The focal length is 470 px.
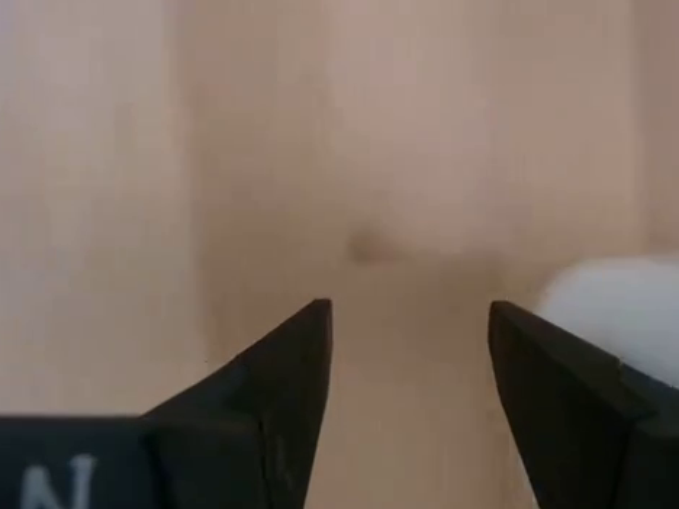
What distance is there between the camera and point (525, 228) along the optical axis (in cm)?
14.4

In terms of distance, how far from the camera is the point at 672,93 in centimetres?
14.1

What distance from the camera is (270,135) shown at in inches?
5.62

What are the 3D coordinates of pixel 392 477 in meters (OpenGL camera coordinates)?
(0.017, -0.071, -0.149)

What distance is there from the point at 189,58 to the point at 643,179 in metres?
0.145

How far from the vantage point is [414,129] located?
0.142m

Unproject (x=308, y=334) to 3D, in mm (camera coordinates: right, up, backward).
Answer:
(-6, -15, -92)

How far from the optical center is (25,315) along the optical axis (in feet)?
0.481

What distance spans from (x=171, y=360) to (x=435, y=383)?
0.081m

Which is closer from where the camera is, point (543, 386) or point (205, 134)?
point (543, 386)

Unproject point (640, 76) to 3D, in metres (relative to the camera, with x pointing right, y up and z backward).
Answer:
(0.094, 0.056, -0.141)

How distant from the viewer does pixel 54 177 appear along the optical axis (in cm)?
14.4

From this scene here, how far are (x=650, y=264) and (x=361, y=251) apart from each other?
9.2cm

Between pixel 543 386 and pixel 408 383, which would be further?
pixel 408 383

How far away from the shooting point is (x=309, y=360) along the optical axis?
8.6 centimetres

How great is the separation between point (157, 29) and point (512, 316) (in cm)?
12.8

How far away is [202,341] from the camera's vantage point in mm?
147

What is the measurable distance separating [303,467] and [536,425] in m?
0.042

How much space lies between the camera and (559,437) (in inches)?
2.92

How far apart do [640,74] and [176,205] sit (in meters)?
0.149

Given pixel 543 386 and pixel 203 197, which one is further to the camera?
pixel 203 197
